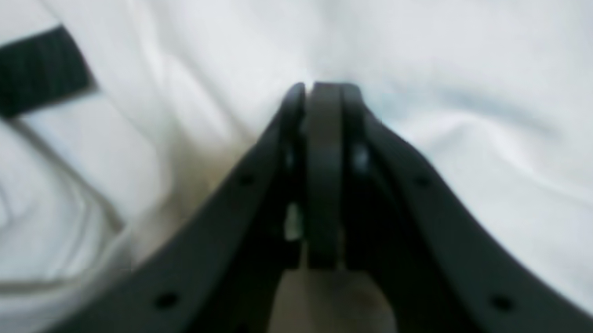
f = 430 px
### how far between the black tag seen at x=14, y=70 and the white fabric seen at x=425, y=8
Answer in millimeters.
142

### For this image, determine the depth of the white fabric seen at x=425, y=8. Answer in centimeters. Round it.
13

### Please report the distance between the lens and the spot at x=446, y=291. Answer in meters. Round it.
0.06

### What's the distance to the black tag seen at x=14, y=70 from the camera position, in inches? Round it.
6

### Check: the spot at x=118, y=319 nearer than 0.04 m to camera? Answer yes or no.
No.

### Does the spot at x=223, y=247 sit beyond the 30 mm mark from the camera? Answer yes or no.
Yes.

